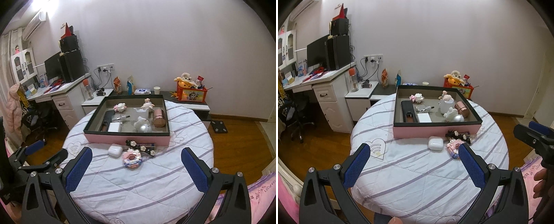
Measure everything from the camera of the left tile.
Give me the range from the camera to the striped quilted desk at (155,181).
Options: 23.2 centimeters | 48.8 centimeters | 102.6 centimeters
23.2 centimeters
What's the camera depth reading for the spot at pixel (203,177)?
Options: 10.2 centimeters | 6.1 centimeters
6.1 centimeters
Is the white rounded plastic earbud case at (115,151) in front of the spot at pixel (158,124), as seen from the camera?
Options: No | Yes
Yes
Which is at less depth: the spot at pixel (154,153) or the spot at pixel (99,93)?
Options: the spot at pixel (99,93) | the spot at pixel (154,153)
the spot at pixel (154,153)
From the spot at pixel (123,185), how far is the striped quilted desk at (155,181)?
Options: 25.3 centimeters | 8.2 centimeters | 17.4 centimeters | 11.9 centimeters
8.2 centimeters
